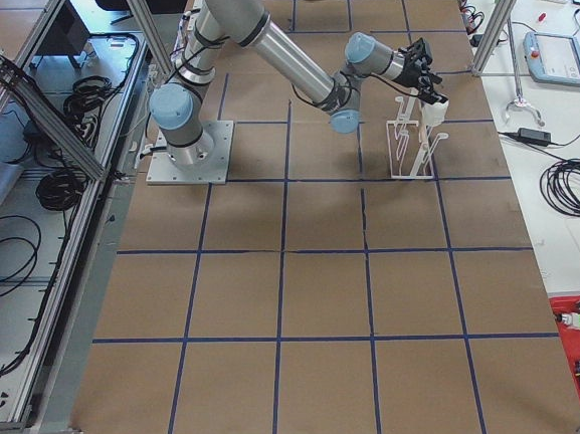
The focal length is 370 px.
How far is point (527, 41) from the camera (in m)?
1.56
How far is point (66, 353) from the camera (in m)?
1.69
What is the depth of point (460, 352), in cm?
92.5
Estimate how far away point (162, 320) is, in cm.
97.1
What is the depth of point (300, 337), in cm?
94.8
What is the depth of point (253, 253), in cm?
105.8
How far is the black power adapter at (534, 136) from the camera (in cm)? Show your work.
Edges: (518, 134), (551, 138)
Physical size ≈ 11.4 cm
Apparent size = sqrt((551 - 518)^2 + (138 - 134)^2) = 33 px
Depth = focal length * physical size / apparent size = 370 * 11.4 / 33 = 127.8 cm
